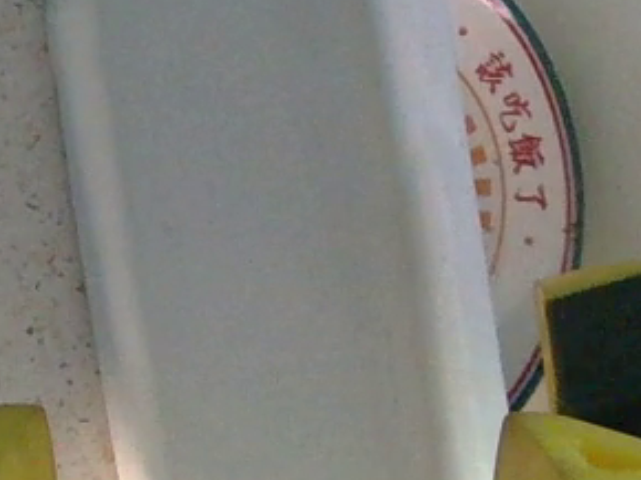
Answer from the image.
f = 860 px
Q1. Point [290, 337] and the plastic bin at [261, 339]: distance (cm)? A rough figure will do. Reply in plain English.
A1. In the real scene, point [290, 337] and the plastic bin at [261, 339] are separated by 1 centimetre, point to point.

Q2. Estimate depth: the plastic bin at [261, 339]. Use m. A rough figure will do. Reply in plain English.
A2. In this image, the depth of the plastic bin at [261, 339] is roughly 0.18 metres.

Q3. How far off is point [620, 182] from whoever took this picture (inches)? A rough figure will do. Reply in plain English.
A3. Along the camera's viewing axis, point [620, 182] is 13 inches out.

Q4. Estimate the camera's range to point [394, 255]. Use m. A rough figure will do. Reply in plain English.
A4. The distance between the lens and point [394, 255] is 0.12 metres.

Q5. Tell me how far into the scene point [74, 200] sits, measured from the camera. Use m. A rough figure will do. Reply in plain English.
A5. From the lens, point [74, 200] is about 0.26 metres away.

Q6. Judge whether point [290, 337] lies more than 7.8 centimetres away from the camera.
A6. Yes.

